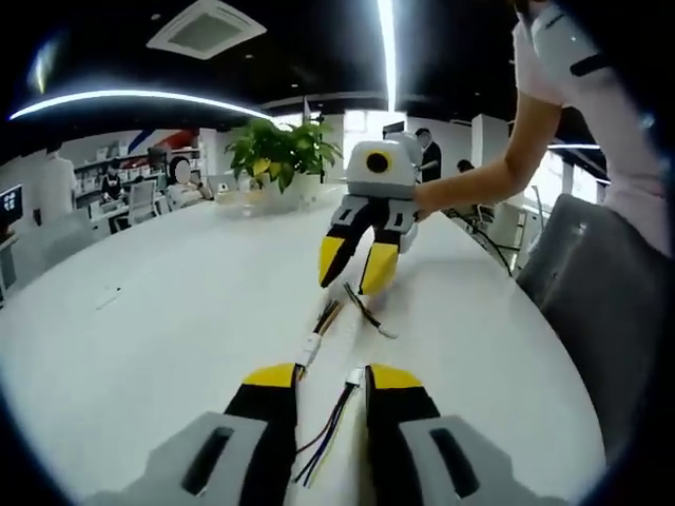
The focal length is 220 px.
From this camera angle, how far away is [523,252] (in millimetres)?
2698

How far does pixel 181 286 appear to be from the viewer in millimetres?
246

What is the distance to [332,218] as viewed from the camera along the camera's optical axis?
225mm

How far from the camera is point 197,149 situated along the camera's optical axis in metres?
4.618

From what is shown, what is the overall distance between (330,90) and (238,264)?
5270 millimetres

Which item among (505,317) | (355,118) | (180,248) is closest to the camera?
(505,317)

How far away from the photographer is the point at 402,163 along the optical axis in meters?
0.210

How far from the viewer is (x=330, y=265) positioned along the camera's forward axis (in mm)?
176

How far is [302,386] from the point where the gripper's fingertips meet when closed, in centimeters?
4.3

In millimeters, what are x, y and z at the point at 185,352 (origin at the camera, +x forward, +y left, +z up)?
(147, 131, -79)

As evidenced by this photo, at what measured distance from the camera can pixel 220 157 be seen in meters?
5.217

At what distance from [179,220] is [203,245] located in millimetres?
376

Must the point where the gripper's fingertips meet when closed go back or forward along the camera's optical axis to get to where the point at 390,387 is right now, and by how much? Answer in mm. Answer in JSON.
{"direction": "back", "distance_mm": 39}

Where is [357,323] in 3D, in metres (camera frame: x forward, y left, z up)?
(0.202, -0.019, -0.058)

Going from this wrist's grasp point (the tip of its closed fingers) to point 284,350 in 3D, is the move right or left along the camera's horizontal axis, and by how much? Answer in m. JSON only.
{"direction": "left", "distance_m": 0.040}

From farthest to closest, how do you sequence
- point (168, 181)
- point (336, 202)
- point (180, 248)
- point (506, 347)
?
1. point (168, 181)
2. point (336, 202)
3. point (180, 248)
4. point (506, 347)

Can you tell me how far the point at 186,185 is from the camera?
59.76 inches

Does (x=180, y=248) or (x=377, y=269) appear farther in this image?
(x=180, y=248)

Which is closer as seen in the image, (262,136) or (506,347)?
(506,347)

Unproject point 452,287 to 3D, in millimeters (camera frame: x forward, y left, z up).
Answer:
(260, -152, -34)

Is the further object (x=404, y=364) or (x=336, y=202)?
(x=336, y=202)

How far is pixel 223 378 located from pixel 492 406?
19.7cm

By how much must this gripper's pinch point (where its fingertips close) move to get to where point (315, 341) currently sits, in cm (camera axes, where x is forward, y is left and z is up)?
(4.7, 1.4, -1.4)

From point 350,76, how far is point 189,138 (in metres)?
4.390

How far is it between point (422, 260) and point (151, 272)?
0.453 metres

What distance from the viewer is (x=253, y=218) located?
59.1cm

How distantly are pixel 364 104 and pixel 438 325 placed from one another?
587.7 centimetres
